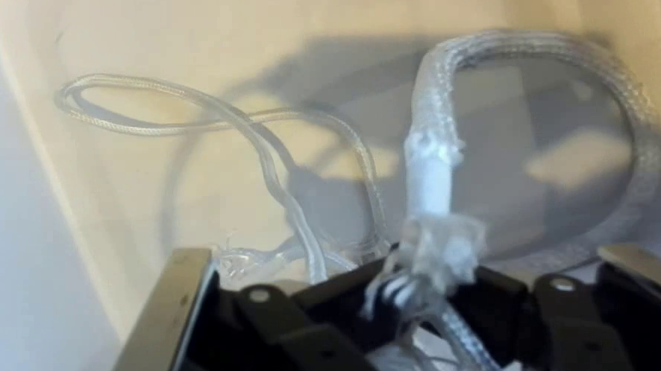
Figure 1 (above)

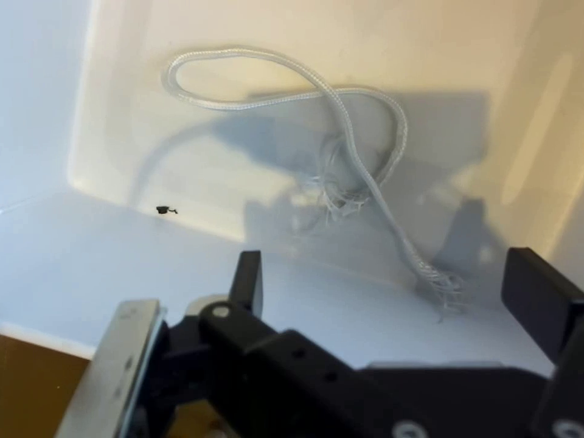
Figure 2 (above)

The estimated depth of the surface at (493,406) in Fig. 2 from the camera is 8 centimetres.
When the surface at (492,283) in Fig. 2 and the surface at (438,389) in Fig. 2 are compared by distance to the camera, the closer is the surface at (438,389) in Fig. 2.
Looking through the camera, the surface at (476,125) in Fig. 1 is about 31 centimetres away.
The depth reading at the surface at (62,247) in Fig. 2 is 25 centimetres.
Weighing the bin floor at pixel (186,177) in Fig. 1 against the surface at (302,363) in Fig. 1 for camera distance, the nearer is the surface at (302,363) in Fig. 1.
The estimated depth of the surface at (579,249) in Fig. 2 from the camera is 30 centimetres.
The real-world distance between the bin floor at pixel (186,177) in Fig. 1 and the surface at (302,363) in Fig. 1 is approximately 24 centimetres.
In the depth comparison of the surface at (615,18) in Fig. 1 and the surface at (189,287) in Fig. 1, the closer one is the surface at (189,287) in Fig. 1.
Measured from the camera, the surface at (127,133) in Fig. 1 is 32 centimetres away.
